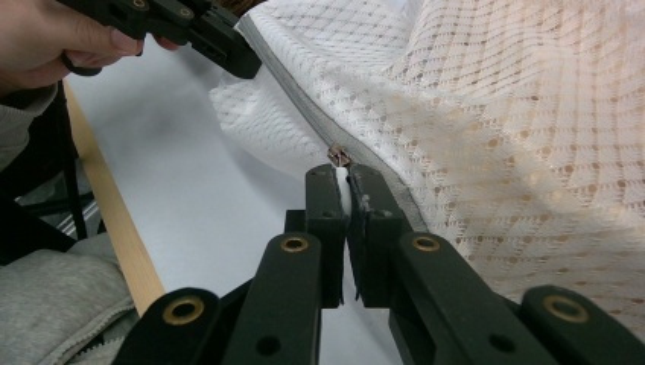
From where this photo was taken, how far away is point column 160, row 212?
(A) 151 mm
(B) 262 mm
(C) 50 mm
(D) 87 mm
(B)
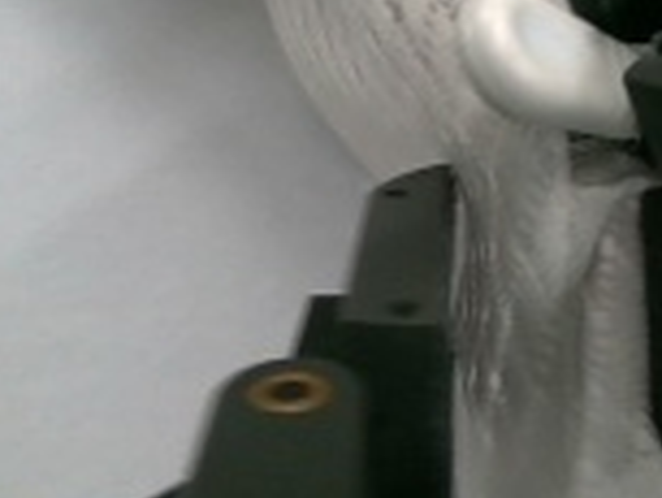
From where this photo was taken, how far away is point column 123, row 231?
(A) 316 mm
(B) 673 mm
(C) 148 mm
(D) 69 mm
(C)
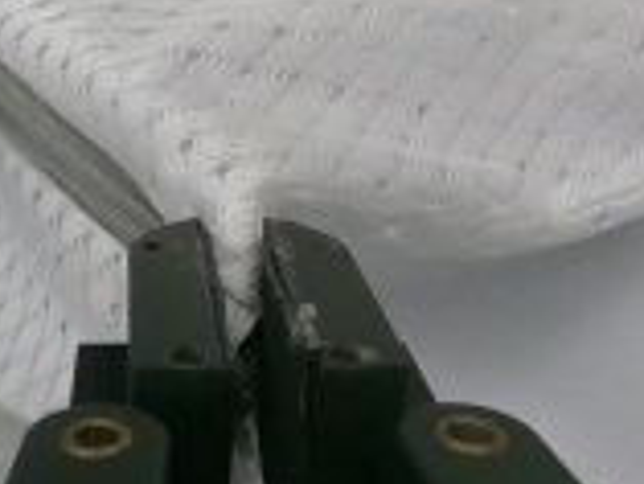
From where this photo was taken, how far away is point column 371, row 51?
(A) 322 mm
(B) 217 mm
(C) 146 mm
(C)
